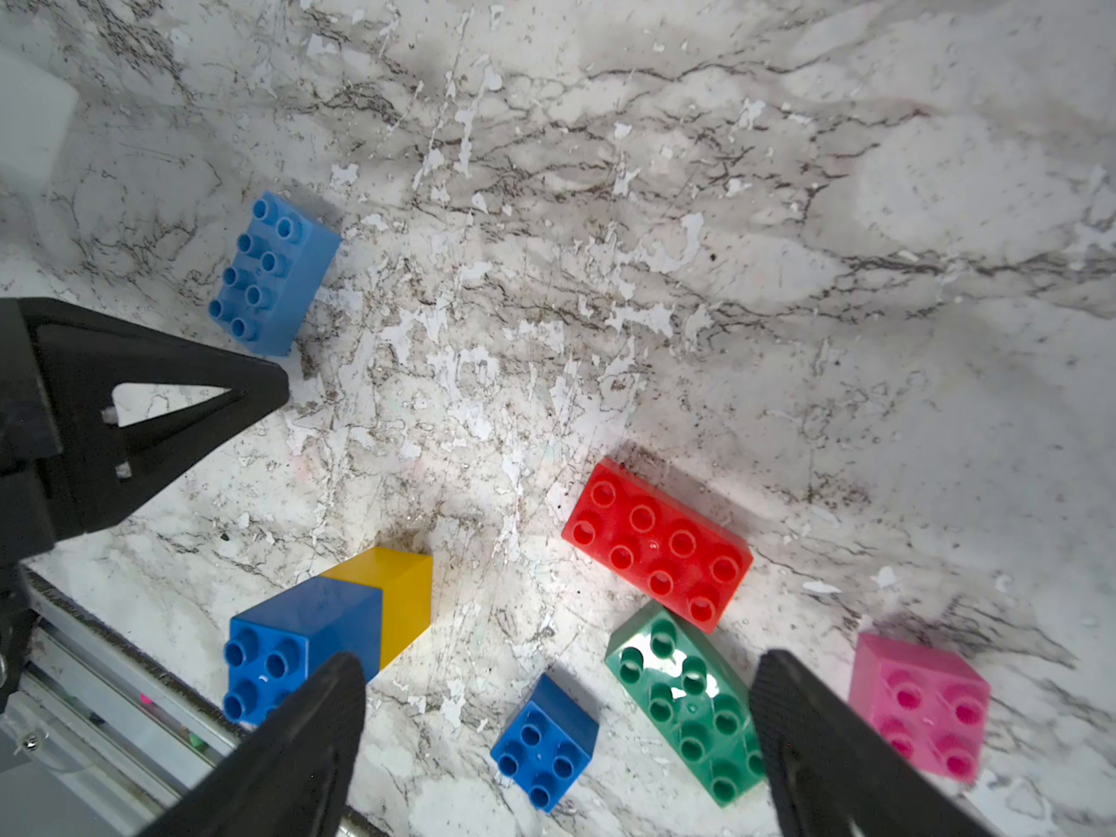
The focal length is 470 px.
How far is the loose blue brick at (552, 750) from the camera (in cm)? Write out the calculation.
Physical size ~ 3.1 cm
Endpoints: (513, 721), (581, 771)
Size in the image = sqrt((581 - 513)**2 + (771 - 721)**2) = 84 px
Depth = focal length * physical size / size in the image = 470 * 3.1 / 84 = 17.3 cm
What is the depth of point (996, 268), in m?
0.16
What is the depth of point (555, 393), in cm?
20.2
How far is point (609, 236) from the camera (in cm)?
19.3
